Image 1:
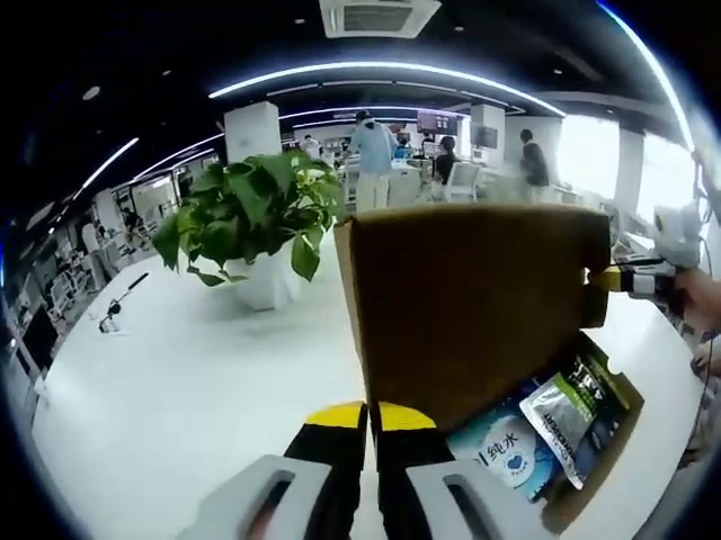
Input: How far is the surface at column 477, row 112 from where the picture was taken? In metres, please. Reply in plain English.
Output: The estimated depth of the surface at column 477, row 112 from the camera is 3.64 m.
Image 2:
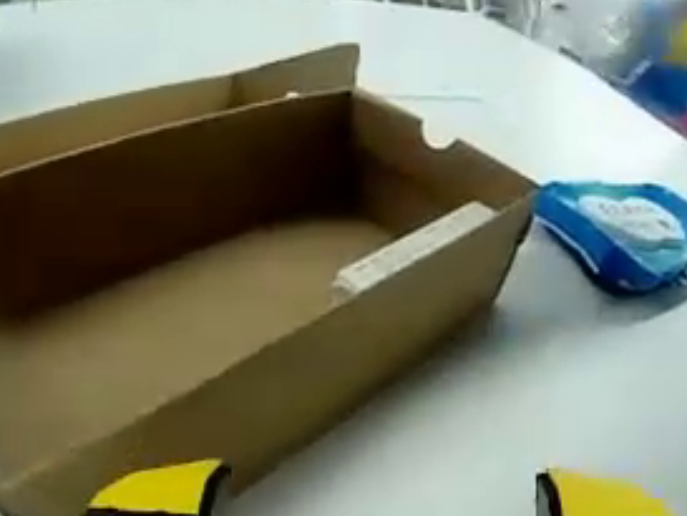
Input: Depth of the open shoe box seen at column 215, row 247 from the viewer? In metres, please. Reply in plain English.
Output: From where the picture was taken, the open shoe box seen at column 215, row 247 is about 0.34 m away.
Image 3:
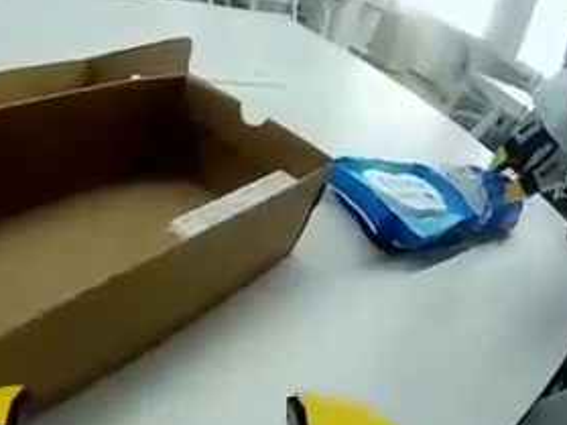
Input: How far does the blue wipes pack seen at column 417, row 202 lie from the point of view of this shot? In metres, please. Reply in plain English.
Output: Along the camera's viewing axis, the blue wipes pack seen at column 417, row 202 is 0.42 m out.
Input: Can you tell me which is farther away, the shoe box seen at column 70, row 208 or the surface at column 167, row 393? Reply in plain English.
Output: Of the shoe box seen at column 70, row 208 and the surface at column 167, row 393, the camera is farther from the shoe box seen at column 70, row 208.
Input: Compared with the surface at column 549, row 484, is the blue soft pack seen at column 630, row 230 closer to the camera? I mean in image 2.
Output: no
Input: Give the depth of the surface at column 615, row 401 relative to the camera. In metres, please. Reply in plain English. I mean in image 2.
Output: Seen from the camera, the surface at column 615, row 401 lies at a depth of 0.28 m.
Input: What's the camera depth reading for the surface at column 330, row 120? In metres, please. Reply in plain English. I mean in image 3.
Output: The estimated depth of the surface at column 330, row 120 from the camera is 0.63 m.
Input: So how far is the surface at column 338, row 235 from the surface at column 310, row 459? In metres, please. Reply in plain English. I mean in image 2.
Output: The 3D distance between the surface at column 338, row 235 and the surface at column 310, row 459 comes to 0.17 m.
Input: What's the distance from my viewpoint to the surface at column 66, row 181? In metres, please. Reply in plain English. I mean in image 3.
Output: The distance from the camera to the surface at column 66, row 181 is 0.30 m.
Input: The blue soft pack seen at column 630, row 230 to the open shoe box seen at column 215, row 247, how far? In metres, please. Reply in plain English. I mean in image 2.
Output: A string stretched from the blue soft pack seen at column 630, row 230 to the open shoe box seen at column 215, row 247 would measure 0.30 m.
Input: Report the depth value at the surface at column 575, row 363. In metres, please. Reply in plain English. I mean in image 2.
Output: By my estimate, the surface at column 575, row 363 is 0.30 m from the camera.
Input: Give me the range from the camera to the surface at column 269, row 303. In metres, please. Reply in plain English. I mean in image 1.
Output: The surface at column 269, row 303 appears at a camera distance of 0.43 m.
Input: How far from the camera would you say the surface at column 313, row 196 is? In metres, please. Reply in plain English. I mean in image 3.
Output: The camera is separated from the surface at column 313, row 196 by 0.31 m.
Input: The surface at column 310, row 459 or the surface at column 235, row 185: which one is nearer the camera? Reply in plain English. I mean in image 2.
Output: Out of the surface at column 310, row 459 and the surface at column 235, row 185, closest to the camera is the surface at column 310, row 459.
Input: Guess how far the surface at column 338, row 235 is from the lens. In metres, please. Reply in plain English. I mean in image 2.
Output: Looking through the camera, the surface at column 338, row 235 is about 0.36 m away.
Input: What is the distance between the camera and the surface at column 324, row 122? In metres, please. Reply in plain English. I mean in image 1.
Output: The surface at column 324, row 122 appears at a camera distance of 4.70 m.
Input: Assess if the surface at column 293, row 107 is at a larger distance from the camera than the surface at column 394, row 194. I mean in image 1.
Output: yes
